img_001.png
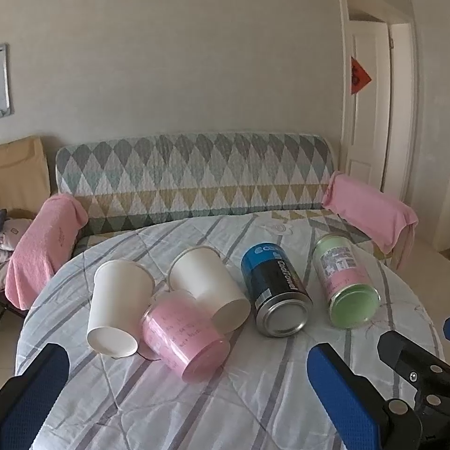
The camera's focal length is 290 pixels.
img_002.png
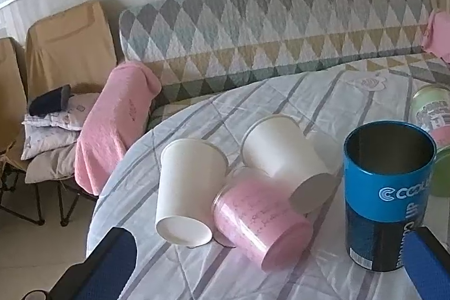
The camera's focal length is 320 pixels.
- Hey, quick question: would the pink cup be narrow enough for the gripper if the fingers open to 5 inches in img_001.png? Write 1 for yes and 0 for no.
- 1
